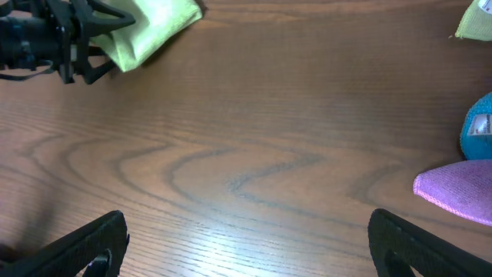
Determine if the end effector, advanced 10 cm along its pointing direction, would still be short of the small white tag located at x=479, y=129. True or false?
True
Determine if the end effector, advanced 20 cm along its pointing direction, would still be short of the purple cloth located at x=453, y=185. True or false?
False
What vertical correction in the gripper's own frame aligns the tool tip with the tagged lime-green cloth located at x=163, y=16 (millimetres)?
Shift 81 mm up.
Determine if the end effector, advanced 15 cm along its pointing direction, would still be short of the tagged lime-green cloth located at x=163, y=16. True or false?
True
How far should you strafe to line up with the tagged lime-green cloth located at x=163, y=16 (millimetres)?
119 mm left, approximately.
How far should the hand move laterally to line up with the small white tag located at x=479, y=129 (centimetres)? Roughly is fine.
Probably 22 cm right.
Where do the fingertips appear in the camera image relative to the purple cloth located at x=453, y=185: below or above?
In the camera image, the fingertips are below the purple cloth located at x=453, y=185.
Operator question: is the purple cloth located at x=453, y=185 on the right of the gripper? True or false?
True
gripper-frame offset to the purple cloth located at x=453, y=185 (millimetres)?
It's 186 mm right, 59 mm down and 111 mm forward in the gripper's frame.
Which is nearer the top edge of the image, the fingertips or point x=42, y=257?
The fingertips are nearer the top of the image than point x=42, y=257.
